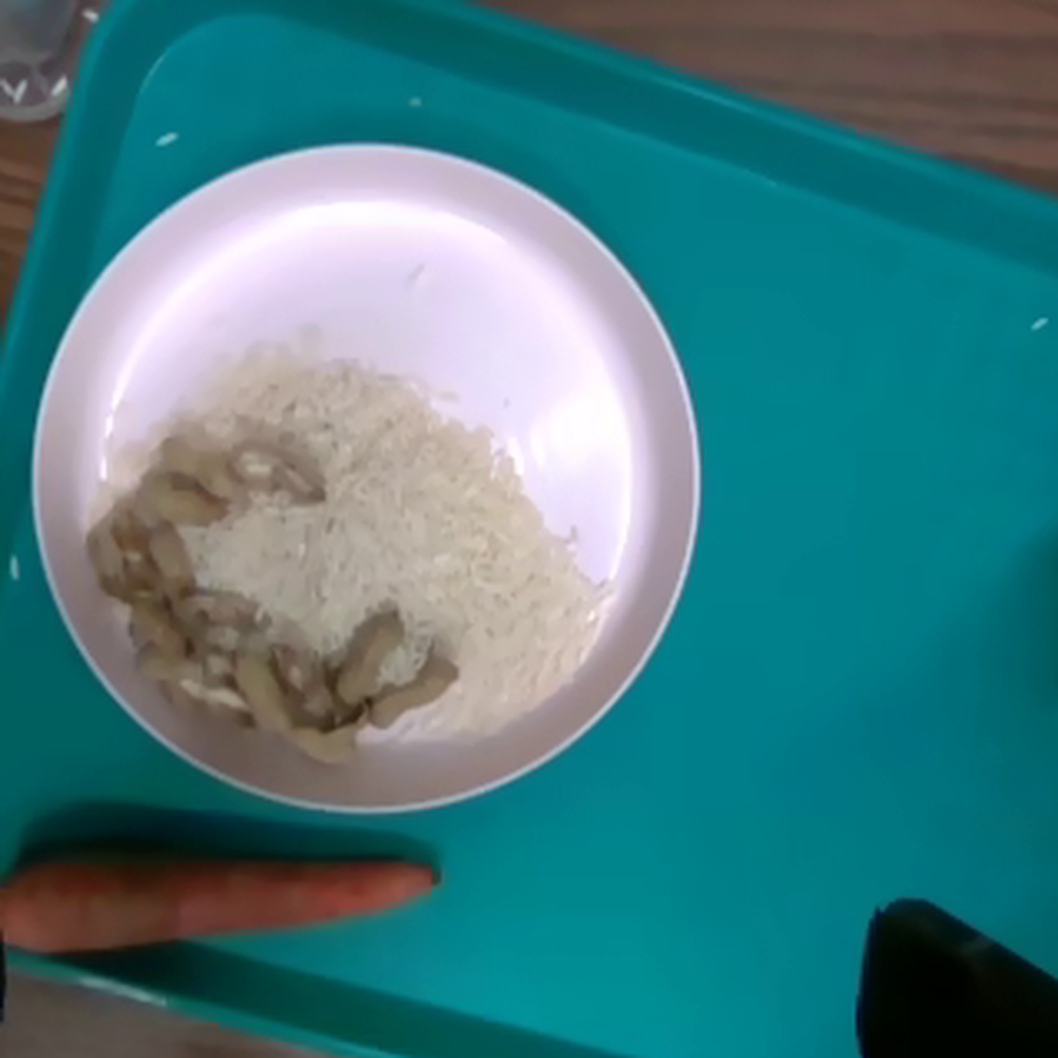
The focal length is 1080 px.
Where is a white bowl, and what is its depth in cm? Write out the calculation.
Position in the image: (369, 247)
Opposite edges: (34, 479), (698, 479)
Span in pixels = 698 - 34 = 664 px
True span ≈ 18.6 cm
Distance from the camera = focal length × true span / span in pixels = 1080 × 18.6 / 664 = 30.3 cm
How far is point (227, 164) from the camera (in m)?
0.310
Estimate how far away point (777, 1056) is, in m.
0.342
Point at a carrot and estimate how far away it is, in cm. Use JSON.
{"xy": [81, 903], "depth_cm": 29.9}
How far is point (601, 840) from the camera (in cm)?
33.2
